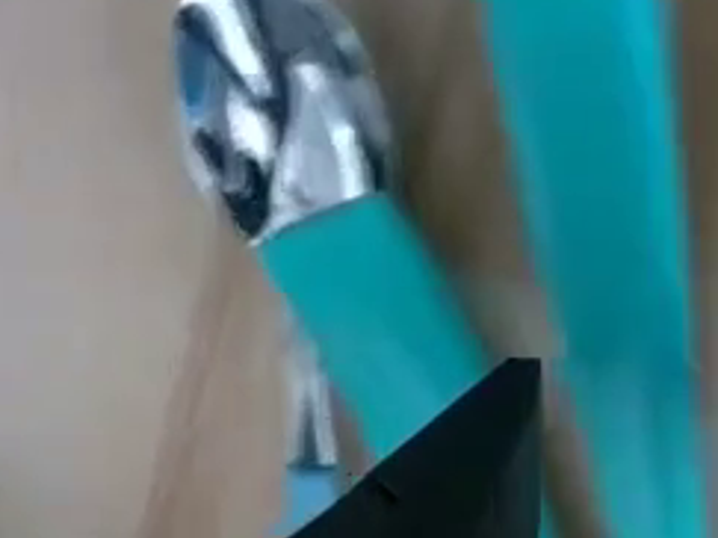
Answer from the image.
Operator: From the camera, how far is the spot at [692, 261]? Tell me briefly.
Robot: It's about 4.5 in away.
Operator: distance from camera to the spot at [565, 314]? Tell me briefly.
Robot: Roughly 4.4 in.
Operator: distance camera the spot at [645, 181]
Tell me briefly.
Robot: I'd say 4.0 in.
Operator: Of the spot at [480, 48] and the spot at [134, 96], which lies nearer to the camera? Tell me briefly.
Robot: Closer: the spot at [480, 48]
